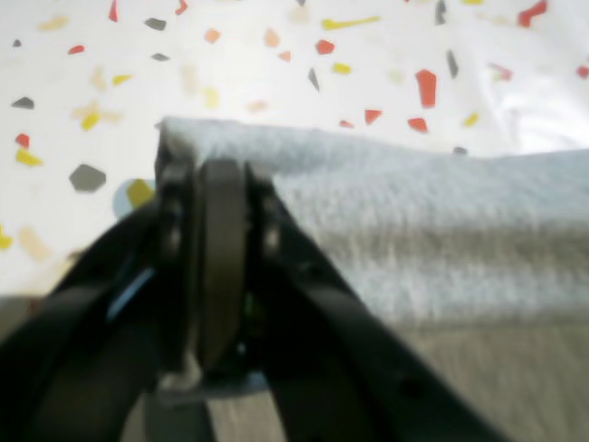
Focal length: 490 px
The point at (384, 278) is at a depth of 0.160 meters.
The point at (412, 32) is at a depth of 0.243 meters.
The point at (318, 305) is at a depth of 0.079 meters.
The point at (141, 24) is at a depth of 0.221 meters.
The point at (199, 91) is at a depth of 0.211 meters.
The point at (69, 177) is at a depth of 0.185 meters.
